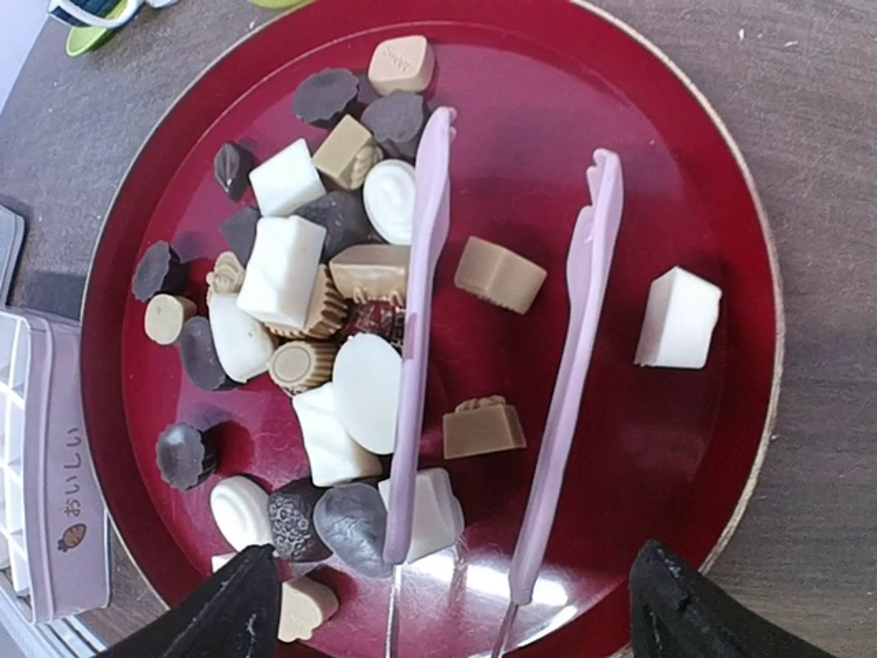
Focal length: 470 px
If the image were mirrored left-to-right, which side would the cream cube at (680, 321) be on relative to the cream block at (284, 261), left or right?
Left
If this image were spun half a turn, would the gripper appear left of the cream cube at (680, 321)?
No
